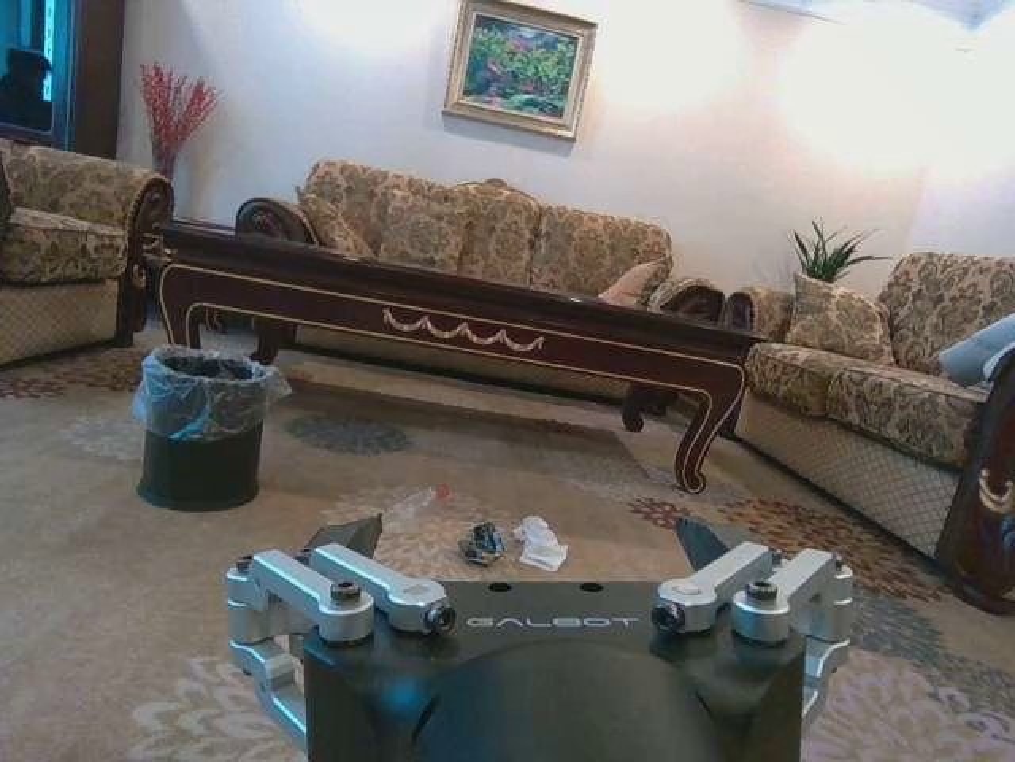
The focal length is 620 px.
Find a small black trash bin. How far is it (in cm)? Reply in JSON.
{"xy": [202, 404], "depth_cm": 114.8}
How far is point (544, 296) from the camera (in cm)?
167.3
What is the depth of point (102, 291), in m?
2.156
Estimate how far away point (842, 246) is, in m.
3.554
